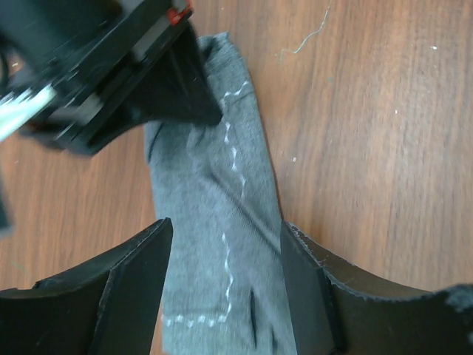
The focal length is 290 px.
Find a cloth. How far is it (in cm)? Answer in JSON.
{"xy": [225, 306], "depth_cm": 23.1}
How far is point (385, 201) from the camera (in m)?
0.201
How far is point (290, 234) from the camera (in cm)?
12.2
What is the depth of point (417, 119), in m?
0.197
